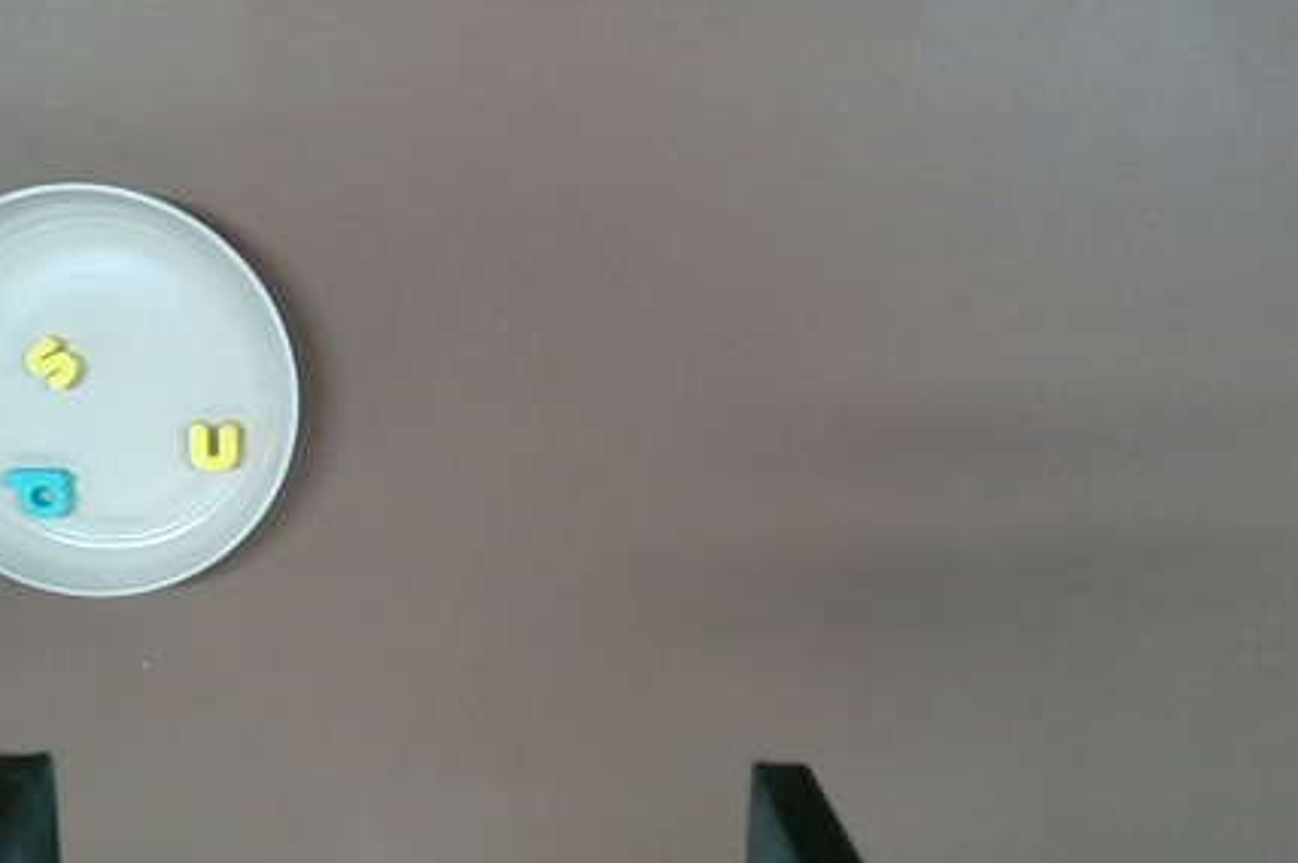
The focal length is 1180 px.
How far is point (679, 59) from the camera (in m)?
0.549
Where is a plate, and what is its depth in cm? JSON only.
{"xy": [89, 387], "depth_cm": 56.9}
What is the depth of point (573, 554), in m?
0.592
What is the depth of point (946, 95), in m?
0.553
